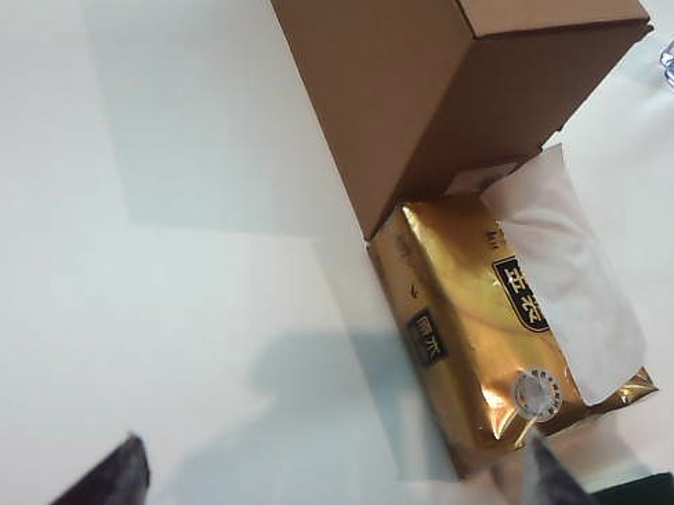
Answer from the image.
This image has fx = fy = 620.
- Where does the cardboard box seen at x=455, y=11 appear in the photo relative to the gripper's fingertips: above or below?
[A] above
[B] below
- A
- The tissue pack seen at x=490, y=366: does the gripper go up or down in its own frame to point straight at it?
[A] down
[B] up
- A
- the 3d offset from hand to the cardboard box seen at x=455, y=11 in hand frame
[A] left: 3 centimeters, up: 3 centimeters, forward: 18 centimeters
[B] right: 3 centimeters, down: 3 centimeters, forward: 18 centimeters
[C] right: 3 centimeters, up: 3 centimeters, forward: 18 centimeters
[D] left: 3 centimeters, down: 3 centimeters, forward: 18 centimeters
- C
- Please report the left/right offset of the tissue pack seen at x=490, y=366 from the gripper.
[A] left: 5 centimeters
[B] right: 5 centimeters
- B
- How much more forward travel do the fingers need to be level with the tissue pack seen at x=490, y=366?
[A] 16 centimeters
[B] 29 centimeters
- A
